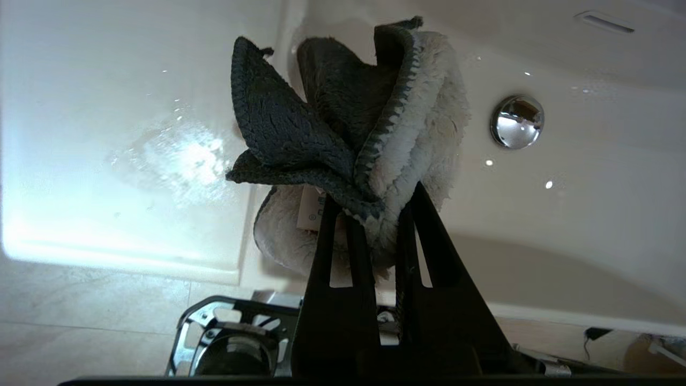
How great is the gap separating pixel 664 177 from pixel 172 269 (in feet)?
2.090

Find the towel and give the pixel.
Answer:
(369, 133)

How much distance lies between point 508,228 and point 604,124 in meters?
0.186

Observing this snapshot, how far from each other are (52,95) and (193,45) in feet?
0.437

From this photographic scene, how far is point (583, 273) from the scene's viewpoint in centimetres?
47.2

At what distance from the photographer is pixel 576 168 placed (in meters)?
0.466

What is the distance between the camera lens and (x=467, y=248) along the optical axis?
445mm

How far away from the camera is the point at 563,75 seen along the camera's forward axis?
0.435m

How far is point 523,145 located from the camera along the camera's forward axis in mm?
438

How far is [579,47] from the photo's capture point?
1.306ft

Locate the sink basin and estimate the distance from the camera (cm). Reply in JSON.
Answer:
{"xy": [579, 203], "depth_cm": 47.7}

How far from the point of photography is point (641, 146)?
465 millimetres

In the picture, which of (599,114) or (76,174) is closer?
(76,174)

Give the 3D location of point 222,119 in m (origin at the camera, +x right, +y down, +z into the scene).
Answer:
(-0.120, -0.079, 0.347)

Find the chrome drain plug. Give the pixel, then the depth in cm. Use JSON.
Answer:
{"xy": [517, 121], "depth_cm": 43.1}

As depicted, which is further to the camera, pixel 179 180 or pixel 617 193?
pixel 617 193

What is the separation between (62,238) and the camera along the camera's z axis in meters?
0.340

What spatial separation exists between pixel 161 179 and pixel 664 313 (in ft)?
2.129

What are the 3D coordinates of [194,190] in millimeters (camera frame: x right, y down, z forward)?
(-151, -8, 355)
